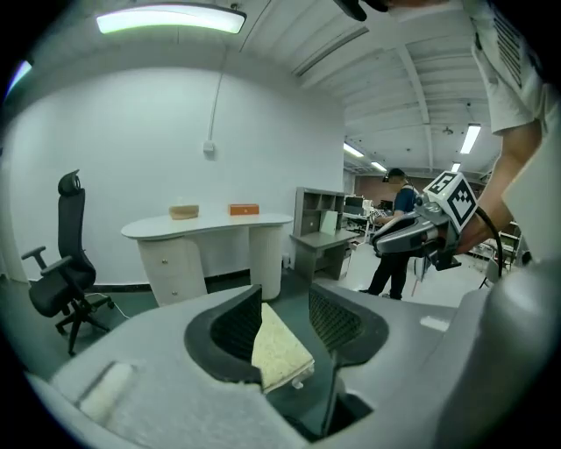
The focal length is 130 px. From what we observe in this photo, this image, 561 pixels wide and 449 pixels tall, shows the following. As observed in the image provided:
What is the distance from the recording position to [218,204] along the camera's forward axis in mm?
1176

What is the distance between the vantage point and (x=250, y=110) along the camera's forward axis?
1.103 m

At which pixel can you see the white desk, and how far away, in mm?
[208,224], 742 mm

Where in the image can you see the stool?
(280,350)

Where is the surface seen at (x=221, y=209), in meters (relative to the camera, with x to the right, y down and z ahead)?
(-0.579, -0.120, 1.198)

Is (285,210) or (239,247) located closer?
(239,247)

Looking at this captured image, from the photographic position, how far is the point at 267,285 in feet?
3.557

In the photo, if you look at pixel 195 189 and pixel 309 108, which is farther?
pixel 309 108

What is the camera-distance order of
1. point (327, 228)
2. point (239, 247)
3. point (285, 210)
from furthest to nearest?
1. point (327, 228)
2. point (285, 210)
3. point (239, 247)

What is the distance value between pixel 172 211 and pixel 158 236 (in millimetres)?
335

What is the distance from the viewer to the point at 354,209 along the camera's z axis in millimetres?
3762

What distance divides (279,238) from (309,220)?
913 millimetres

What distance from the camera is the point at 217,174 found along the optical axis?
1.111m

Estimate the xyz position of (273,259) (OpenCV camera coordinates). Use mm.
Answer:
(-65, 305, 1050)

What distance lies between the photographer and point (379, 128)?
85.27 inches

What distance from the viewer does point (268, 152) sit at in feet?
4.341

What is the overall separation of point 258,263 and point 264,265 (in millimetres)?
52

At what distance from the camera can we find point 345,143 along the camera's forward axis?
258.2cm

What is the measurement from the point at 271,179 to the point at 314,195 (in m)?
0.638

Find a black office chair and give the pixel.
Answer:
(61, 281)
